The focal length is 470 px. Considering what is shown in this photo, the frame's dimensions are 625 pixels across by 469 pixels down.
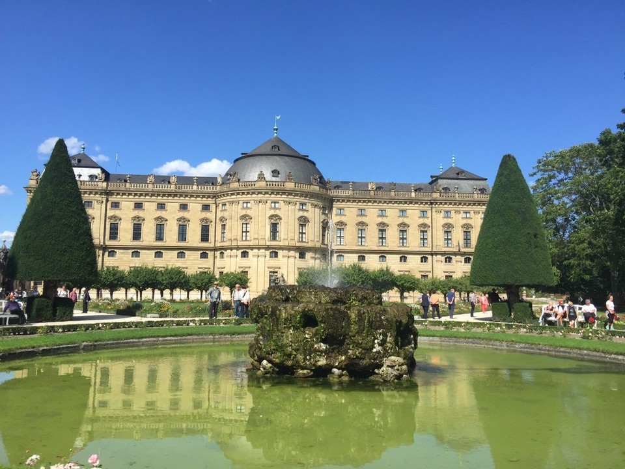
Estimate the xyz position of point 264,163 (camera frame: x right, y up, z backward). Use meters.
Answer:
(-5.53, 8.24, -54.44)

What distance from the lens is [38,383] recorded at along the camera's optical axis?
33.8 feet

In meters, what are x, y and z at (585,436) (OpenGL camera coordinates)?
(4.12, -3.05, -7.11)

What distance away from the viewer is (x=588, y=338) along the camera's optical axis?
18062 mm

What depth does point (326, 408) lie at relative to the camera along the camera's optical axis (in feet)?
28.4

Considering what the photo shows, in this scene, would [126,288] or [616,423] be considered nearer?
[616,423]

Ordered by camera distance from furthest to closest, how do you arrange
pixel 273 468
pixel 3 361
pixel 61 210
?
pixel 61 210, pixel 3 361, pixel 273 468

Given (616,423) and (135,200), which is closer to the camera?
(616,423)

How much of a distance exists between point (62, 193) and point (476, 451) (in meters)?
24.5

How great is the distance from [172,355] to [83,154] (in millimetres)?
52847

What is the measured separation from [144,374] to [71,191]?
1711cm

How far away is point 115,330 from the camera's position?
18625 mm

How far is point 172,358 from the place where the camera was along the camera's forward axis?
1416 centimetres

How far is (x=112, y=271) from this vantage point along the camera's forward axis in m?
43.8

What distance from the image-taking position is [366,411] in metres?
8.52

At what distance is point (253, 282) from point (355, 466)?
45.8 metres

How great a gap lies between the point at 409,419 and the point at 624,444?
310cm

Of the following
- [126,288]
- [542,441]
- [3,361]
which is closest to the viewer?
[542,441]

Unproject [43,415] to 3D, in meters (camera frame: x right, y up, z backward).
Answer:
(-4.49, -3.03, -7.86)

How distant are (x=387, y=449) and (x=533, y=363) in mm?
9402

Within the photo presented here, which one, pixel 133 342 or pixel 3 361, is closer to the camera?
pixel 3 361

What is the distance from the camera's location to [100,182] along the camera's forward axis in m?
55.8

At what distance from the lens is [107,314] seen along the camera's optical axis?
95.5 feet
